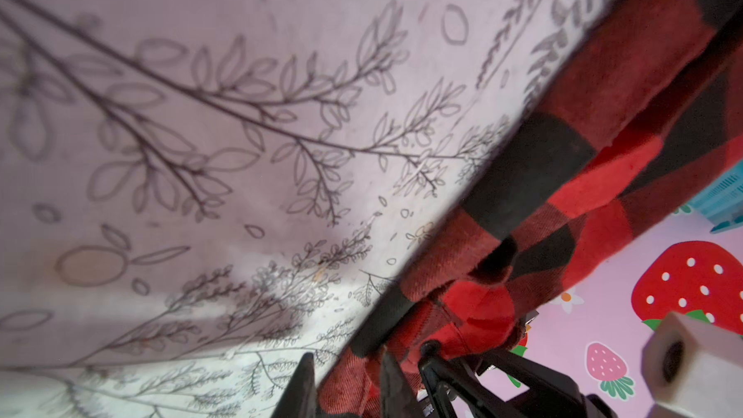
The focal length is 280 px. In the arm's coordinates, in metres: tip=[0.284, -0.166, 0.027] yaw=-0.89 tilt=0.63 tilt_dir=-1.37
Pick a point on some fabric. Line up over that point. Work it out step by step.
Fabric: at (643, 119)
Going straight down, the gripper lands at: (322, 318)
Error right in the picture ~ 0.110 m
Error up in the picture ~ 0.059 m
Picture right, in the arm's axes = (cos(yaw), sin(yaw)) = (cos(-0.89), sin(-0.89)) = (0.629, -0.777)
Picture up, in the arm's axes = (-sin(yaw), cos(yaw)) = (0.777, 0.629)
Move = error right * picture right + error up * picture up = 0.110 * (0.629, -0.777) + 0.059 * (0.777, 0.629) = (0.115, -0.048) m
New position = tip + move = (0.284, -0.166) + (0.115, -0.048) = (0.399, -0.214) m
Length of the move = sqrt(0.115**2 + (-0.048)**2) = 0.125 m
Lined up before the move (within 0.02 m)? 0.125 >= 0.02, so no
